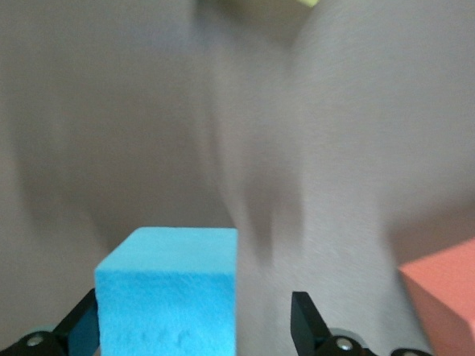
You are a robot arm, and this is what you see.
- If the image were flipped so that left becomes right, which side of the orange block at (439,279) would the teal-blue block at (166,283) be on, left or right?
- Right
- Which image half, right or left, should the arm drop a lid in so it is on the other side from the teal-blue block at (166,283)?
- Right
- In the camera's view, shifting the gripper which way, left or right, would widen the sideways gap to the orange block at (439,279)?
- Left
